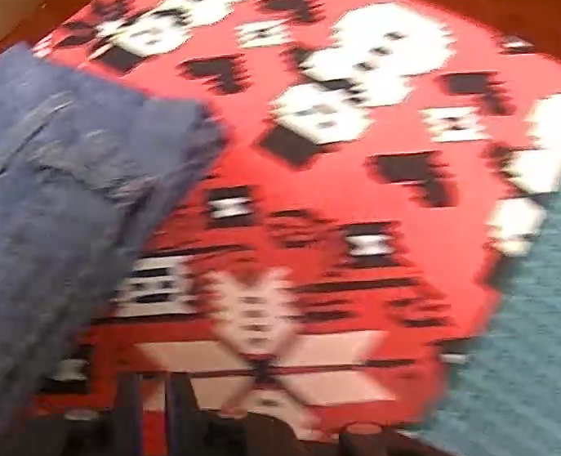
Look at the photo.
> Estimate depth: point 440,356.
It's roughly 9.6 in from the lens.
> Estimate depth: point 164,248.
It's roughly 11.1 in from the lens.
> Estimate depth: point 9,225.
It's roughly 10.2 in from the lens.
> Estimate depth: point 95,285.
It's roughly 10.1 in from the lens.
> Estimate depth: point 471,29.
It's roughly 14.1 in from the lens.
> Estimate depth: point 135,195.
It's roughly 10.3 in from the lens.
